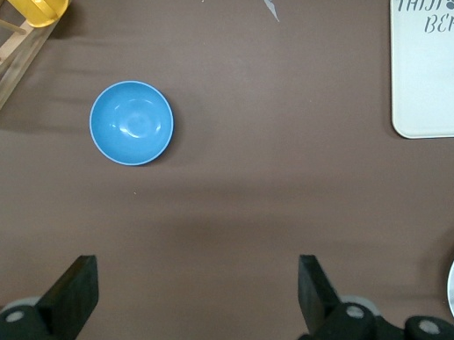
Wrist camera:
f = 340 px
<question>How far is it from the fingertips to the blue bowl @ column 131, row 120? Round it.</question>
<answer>Approx. 44cm</answer>
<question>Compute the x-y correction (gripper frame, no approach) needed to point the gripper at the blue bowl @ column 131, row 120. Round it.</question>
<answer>14cm left and 5cm up</answer>
